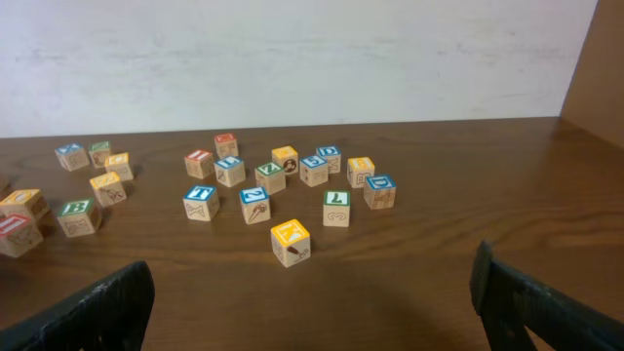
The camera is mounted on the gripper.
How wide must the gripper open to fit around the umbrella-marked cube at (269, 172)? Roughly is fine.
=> I'd say 40 mm.
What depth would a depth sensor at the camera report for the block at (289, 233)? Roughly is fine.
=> Depth: 310 mm.
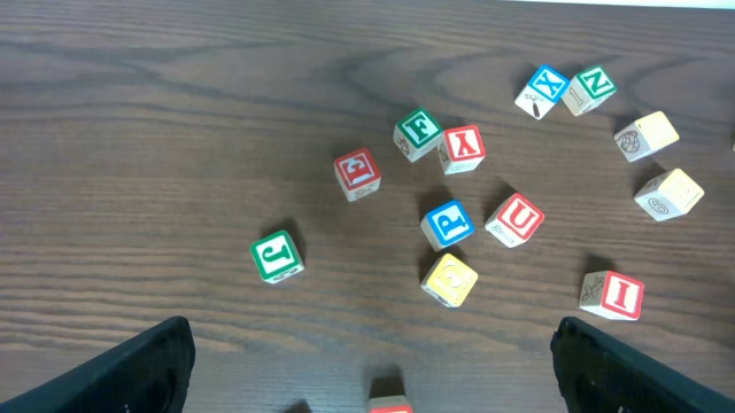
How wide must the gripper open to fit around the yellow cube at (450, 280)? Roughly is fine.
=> I'd say 33 mm.
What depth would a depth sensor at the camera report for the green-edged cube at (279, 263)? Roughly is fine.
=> Depth: 282 mm.
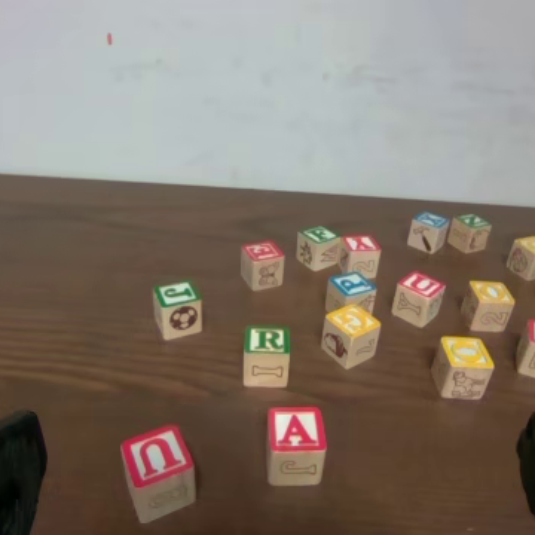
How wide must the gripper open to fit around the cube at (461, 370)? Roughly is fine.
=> I'd say 40 mm.
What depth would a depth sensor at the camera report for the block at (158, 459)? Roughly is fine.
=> Depth: 242 mm.
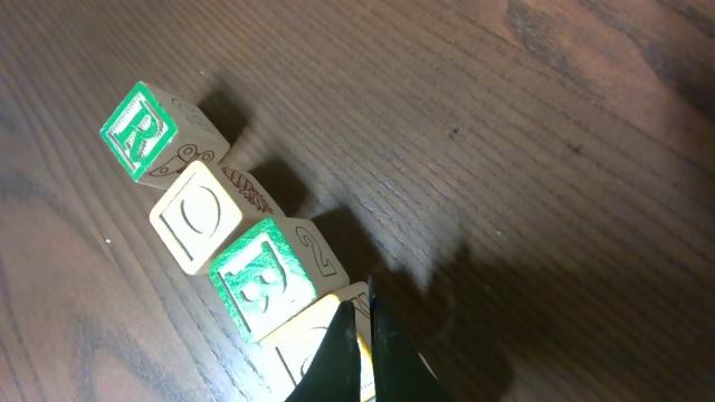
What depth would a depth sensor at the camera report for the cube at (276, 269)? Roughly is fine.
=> Depth: 111 mm.
